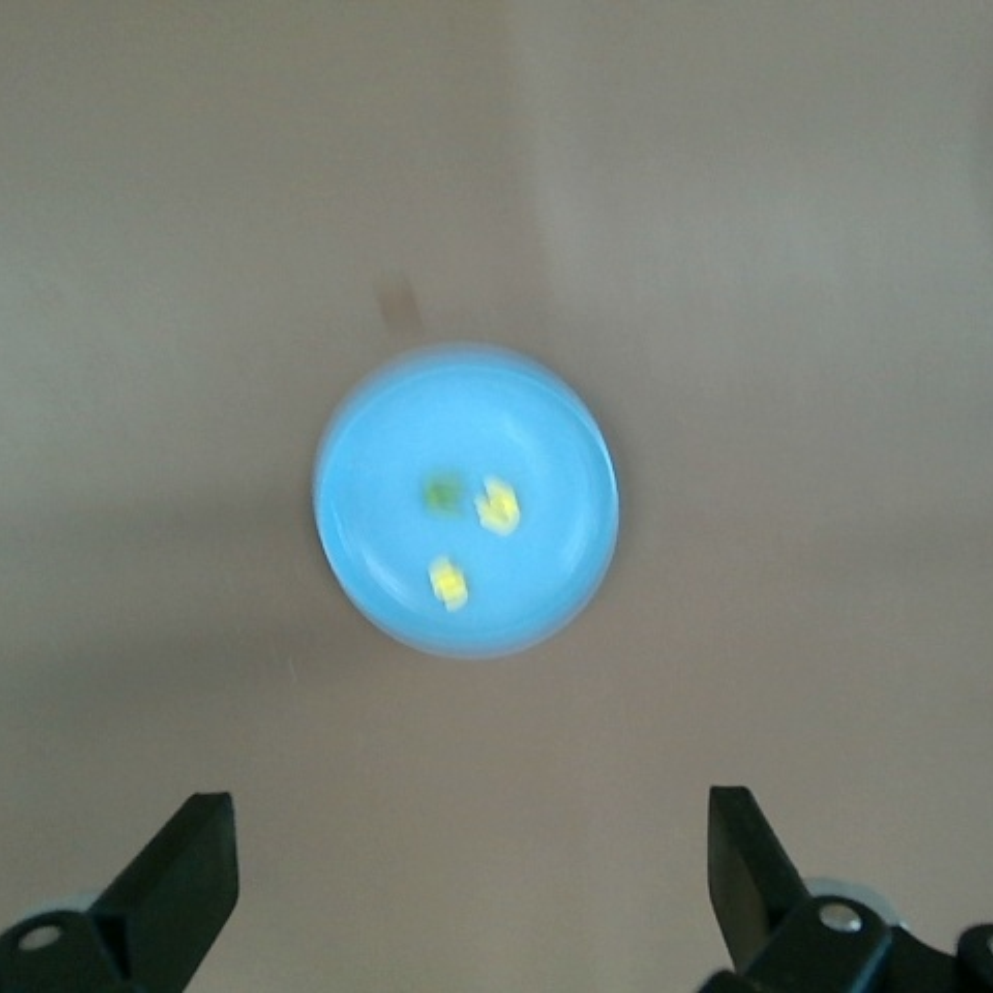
Query: How much does the wrist need to advance for the fingertips to be even with the blue plate at pixel (464, 470) (inches)? Number only.
Result: 15.2
Query: Compute the up-down displacement of the blue plate at pixel (464, 470) from the gripper's pointing axis in the gripper's own frame. Report lengths in inches. Number only. Positive means up.
Result: 2.1
Query: Tell me the sideways distance I'd have to cover to line up with the blue plate at pixel (464, 470). Report lengths in inches. Number only. Positive means left.
Result: 1.3
